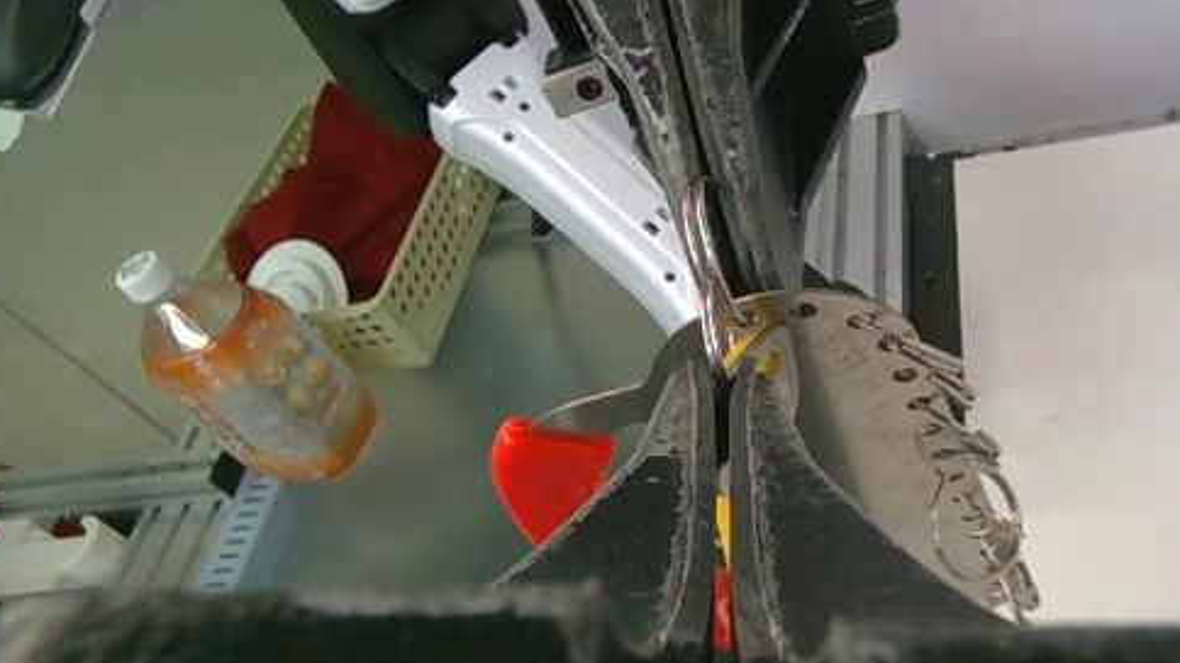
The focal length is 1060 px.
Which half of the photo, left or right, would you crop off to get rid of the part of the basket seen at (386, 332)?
Left
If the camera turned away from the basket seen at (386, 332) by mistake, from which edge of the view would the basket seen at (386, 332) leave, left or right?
Left
